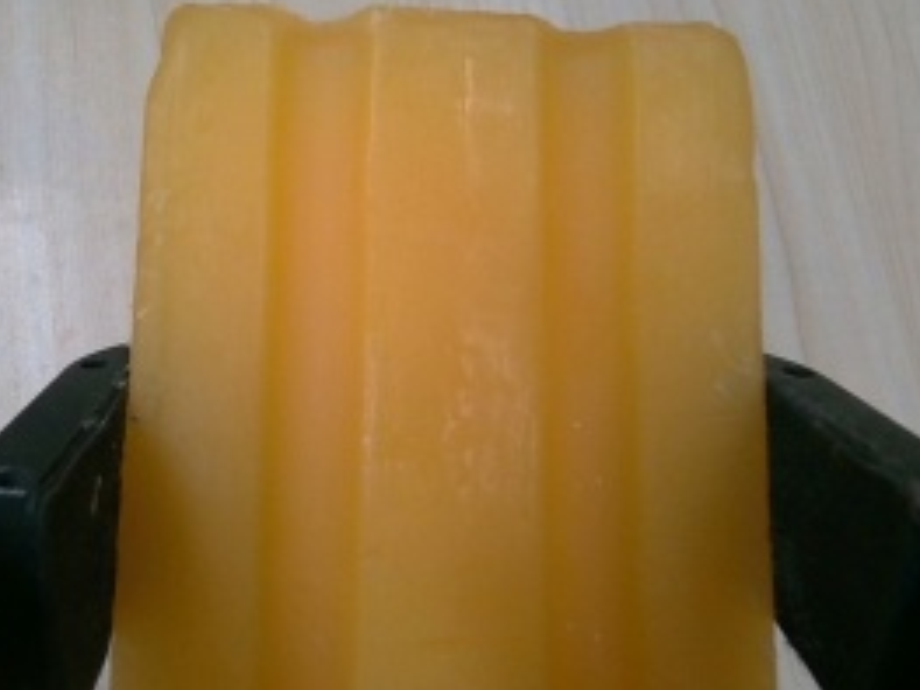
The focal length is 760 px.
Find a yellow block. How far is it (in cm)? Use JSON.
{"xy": [446, 523], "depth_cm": 7.7}
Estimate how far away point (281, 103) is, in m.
0.085
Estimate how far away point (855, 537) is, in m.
0.071
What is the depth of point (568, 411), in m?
0.080
